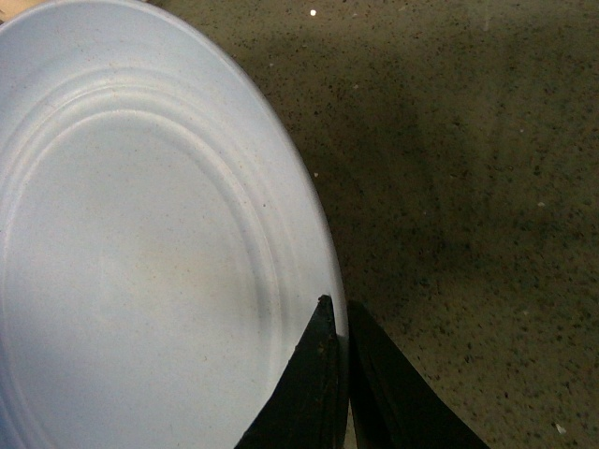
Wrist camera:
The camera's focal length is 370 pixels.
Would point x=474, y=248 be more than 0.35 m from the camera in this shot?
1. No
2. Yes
1.

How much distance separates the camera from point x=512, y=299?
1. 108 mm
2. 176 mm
2.

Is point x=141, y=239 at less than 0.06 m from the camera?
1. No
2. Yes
1.

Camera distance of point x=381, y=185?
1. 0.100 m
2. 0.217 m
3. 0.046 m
2.

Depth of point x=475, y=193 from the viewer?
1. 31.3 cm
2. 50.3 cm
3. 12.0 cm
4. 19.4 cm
4.

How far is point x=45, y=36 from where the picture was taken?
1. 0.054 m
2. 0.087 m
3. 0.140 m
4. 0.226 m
3.

